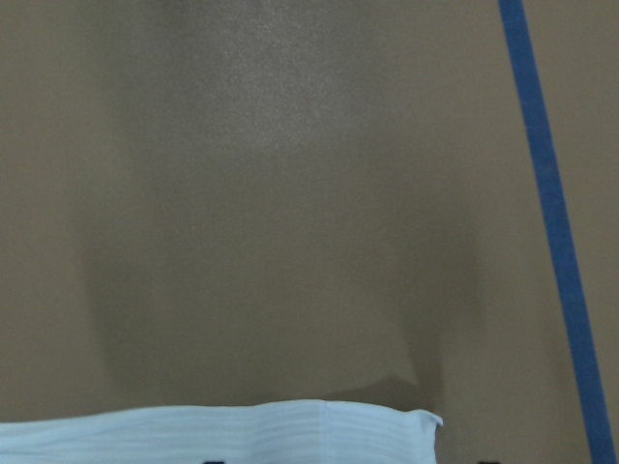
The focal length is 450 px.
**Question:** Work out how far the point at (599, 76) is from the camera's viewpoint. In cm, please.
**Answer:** 18.3 centimetres.

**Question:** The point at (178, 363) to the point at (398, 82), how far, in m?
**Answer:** Straight line: 0.143 metres.

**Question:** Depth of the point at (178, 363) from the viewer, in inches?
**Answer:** 6.9 inches or so.

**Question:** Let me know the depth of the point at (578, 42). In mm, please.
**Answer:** I'd say 184 millimetres.

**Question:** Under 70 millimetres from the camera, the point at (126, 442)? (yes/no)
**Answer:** no

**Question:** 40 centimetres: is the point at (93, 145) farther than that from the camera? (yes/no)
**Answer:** no

